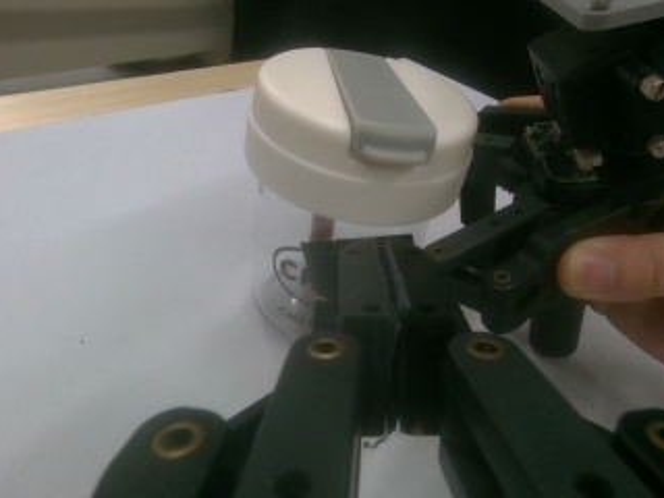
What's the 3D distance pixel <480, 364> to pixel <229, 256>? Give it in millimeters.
198 millimeters
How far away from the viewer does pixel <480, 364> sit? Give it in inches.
2.7 inches
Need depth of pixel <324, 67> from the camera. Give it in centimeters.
16.4 centimeters
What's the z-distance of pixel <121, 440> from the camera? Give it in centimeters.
16.5 centimeters
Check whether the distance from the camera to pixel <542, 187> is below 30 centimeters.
Yes
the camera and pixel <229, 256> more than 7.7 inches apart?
Yes
